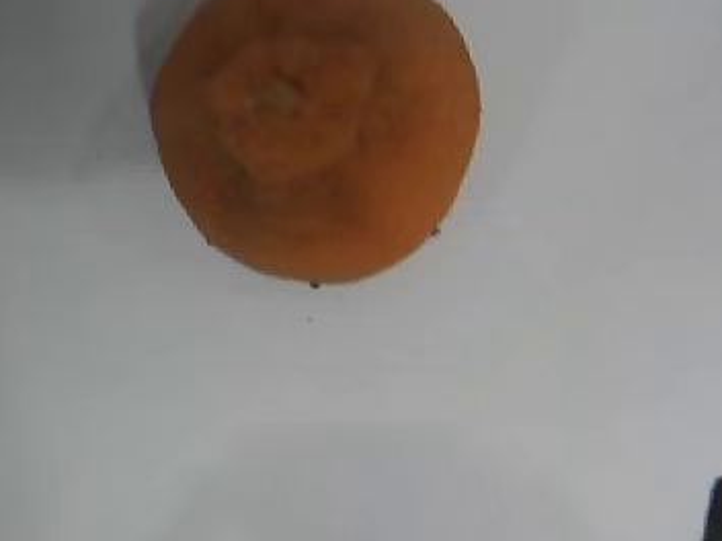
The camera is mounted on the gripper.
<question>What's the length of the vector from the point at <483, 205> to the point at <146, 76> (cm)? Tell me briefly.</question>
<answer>Close to 8.5cm.</answer>
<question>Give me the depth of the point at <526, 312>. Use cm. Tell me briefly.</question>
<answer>Somewhere near 24.7cm.</answer>
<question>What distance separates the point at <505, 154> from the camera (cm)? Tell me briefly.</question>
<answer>It's about 24.3cm away.</answer>
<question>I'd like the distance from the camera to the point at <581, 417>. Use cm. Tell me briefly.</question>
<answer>24.9cm or so.</answer>
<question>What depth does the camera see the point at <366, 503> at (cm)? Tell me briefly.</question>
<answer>Maybe 25.6cm.</answer>
